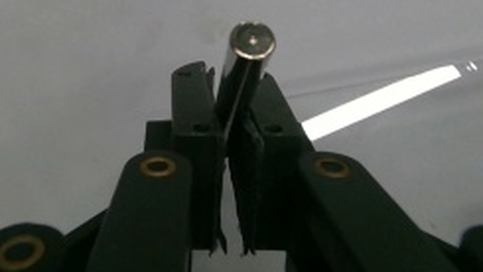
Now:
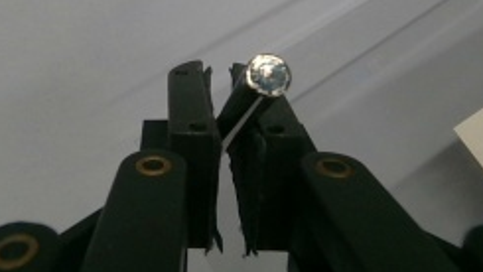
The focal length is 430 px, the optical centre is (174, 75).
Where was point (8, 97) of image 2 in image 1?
out of view
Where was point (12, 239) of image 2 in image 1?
on the gripper
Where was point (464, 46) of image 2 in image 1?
out of view
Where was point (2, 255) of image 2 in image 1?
on the gripper
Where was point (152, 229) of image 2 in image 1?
on the gripper
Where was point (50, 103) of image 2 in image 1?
out of view
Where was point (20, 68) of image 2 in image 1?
out of view
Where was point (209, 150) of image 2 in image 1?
on the gripper
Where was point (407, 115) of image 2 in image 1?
out of view
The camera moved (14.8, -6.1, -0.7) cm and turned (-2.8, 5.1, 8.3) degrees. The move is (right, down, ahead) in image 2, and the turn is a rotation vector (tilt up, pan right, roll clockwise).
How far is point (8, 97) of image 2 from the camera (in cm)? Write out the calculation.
Match in image 1: out of view, so can't triangulate
Depth by eye ≈ 17.2 cm
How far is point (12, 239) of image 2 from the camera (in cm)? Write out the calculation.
Match in image 1: it moves with the camera, so can't triangulate
Depth by eye ≈ 6.0 cm
